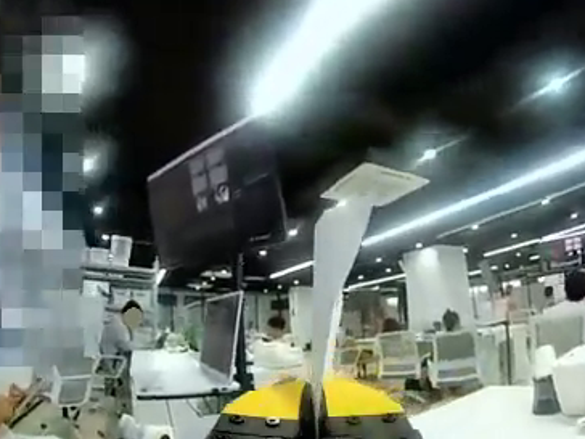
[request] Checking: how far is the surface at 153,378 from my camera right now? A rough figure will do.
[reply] Estimated at 0.9 meters.
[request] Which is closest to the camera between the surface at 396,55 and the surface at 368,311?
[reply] Going with the surface at 396,55.
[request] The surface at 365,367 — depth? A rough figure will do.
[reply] Somewhere near 4.1 meters.
